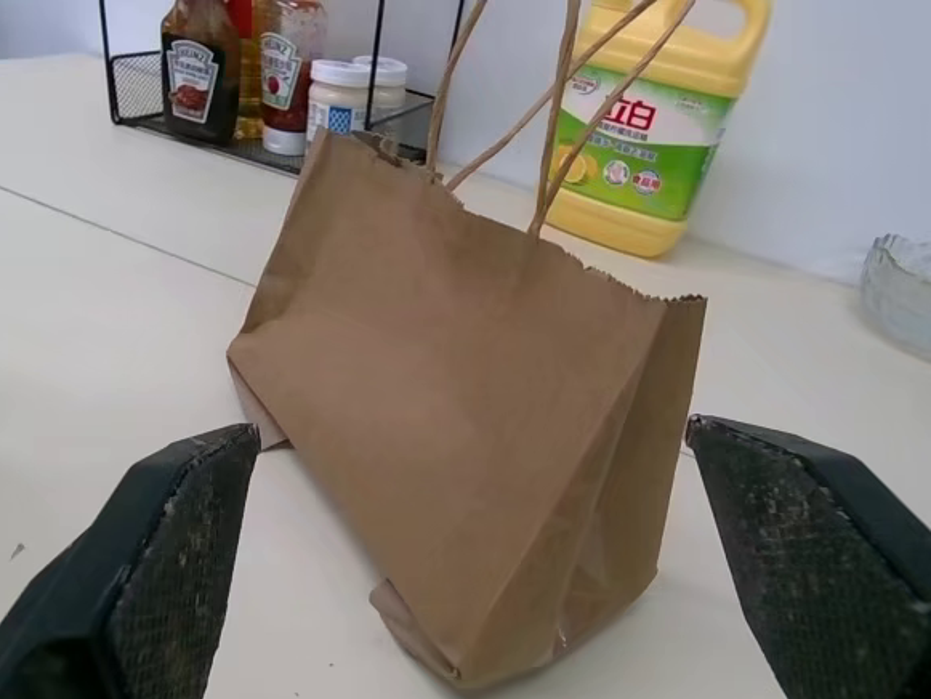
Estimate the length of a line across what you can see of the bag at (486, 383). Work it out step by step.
Actual size ~ 24.1 cm
Edges: (312, 145), (640, 592)
Size in pixels = sqrt((640 - 312)**2 + (592 - 145)**2) = 554 px
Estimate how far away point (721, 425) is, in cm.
9.5
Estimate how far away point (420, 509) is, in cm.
22.0
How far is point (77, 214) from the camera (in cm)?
48.3
